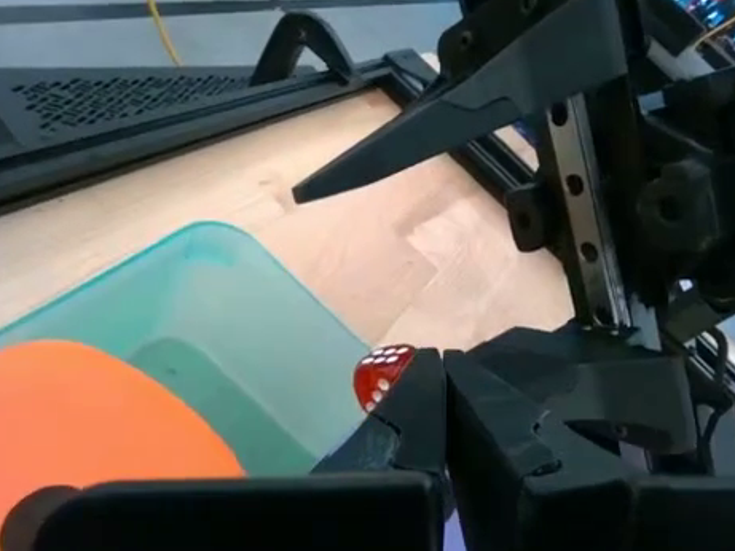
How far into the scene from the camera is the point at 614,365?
11.8 cm

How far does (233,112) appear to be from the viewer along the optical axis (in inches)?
11.87

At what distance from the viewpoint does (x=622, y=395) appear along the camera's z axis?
0.12 metres

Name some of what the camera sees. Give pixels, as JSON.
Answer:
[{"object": "teal tray", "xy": [198, 289]}]

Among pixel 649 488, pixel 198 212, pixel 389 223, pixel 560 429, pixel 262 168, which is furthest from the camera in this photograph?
pixel 389 223

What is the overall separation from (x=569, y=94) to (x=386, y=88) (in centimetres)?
33.6

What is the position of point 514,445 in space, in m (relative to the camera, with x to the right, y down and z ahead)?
(0.019, 0.022, 0.065)

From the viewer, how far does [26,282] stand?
197 mm

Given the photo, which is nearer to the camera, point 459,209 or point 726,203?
point 726,203

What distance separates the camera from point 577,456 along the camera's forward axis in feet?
0.20

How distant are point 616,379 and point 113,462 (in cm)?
11.2

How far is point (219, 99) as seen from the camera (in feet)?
0.97

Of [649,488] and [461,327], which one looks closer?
[649,488]

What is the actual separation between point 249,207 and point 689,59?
8.24 inches

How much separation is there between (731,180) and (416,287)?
203 millimetres

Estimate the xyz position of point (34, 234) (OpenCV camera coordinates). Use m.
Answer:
(-0.131, -0.016, 0.209)

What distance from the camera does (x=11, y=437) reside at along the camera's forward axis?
0.327 ft

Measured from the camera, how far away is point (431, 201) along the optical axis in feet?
1.22
